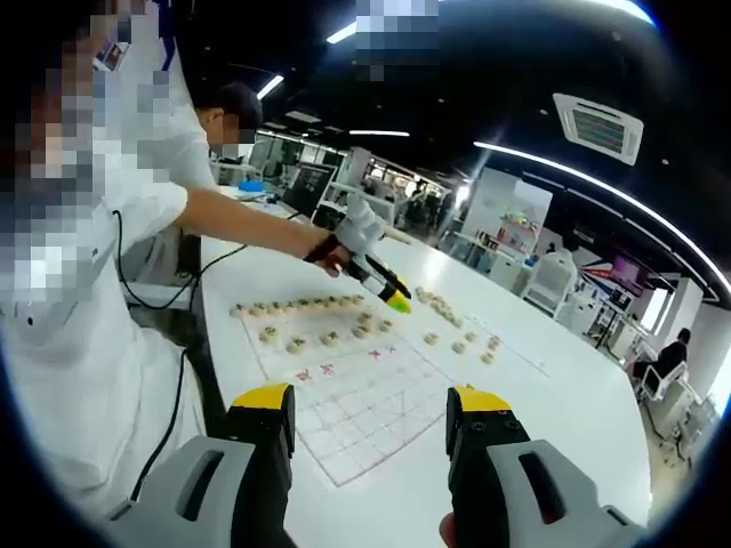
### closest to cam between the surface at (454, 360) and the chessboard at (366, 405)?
The chessboard at (366, 405)

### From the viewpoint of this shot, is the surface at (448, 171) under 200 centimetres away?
Nope

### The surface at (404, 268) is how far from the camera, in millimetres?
835 millimetres

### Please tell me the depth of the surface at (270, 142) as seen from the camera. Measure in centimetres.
463.8 centimetres

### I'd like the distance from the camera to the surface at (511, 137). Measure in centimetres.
285.9 centimetres

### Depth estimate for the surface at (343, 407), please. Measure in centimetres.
25.3 centimetres

